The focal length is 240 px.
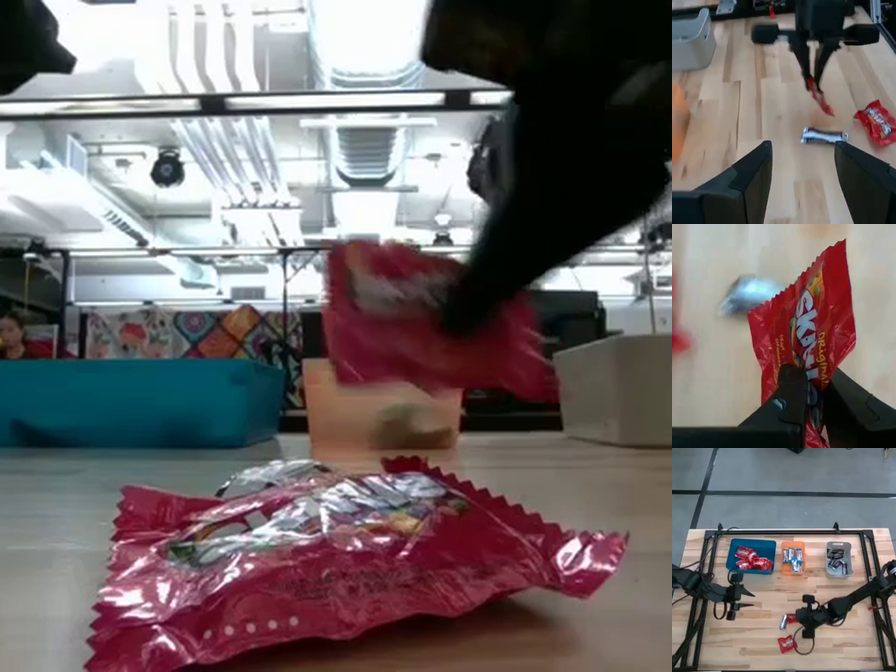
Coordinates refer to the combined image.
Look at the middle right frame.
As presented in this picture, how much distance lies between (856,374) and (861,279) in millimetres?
74

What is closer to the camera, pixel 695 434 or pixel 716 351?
pixel 695 434

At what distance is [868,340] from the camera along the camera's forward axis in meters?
0.170

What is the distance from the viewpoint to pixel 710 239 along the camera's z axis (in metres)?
0.186

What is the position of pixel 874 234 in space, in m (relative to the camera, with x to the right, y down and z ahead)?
(0.076, -0.085, 0.197)

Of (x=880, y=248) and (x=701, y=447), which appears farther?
(x=880, y=248)

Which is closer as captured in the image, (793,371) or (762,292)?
(793,371)

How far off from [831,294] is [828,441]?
55mm

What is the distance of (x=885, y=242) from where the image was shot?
7.71 inches

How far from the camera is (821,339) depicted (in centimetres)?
8.9

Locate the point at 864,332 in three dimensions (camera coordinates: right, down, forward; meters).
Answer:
(0.058, -0.002, 0.172)

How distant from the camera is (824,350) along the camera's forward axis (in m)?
0.088

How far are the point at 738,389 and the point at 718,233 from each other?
0.119m

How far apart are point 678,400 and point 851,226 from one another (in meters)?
0.185

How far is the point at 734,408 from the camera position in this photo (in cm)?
15.2

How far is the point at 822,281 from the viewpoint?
9.2 centimetres

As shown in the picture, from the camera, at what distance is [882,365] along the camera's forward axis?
0.543 ft

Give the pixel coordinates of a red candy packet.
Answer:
(810,326)
